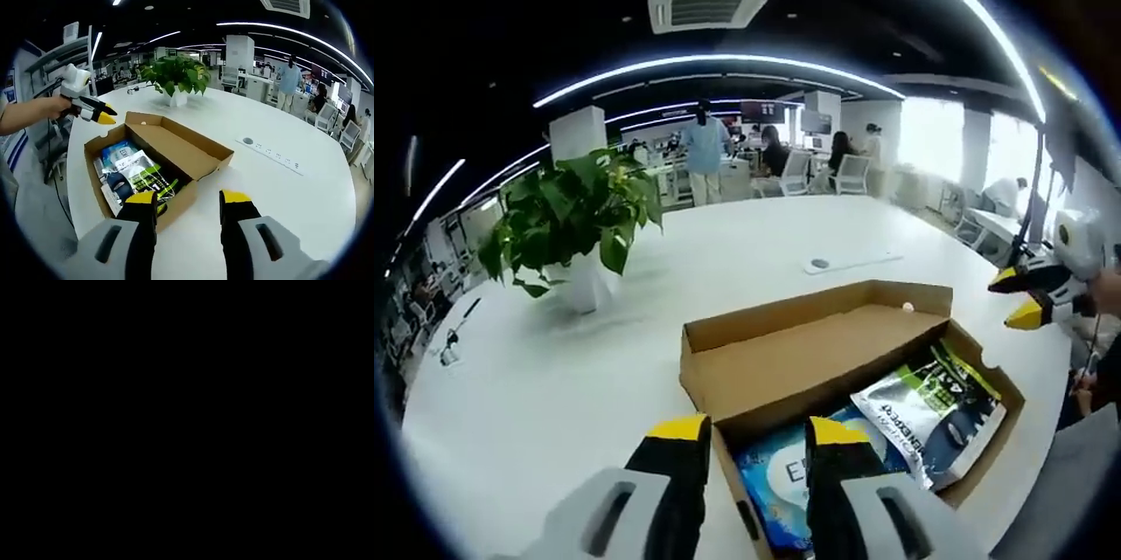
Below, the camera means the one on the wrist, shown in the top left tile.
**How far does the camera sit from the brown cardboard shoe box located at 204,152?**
Roughly 34.3 centimeters.

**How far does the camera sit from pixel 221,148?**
Roughly 32.1 centimeters.

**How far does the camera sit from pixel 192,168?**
Roughly 22.6 centimeters.

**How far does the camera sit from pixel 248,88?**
Roughly 260.4 centimeters.

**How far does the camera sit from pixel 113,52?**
Roughly 435.4 centimeters.

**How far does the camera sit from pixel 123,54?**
Roughly 475.6 centimeters.

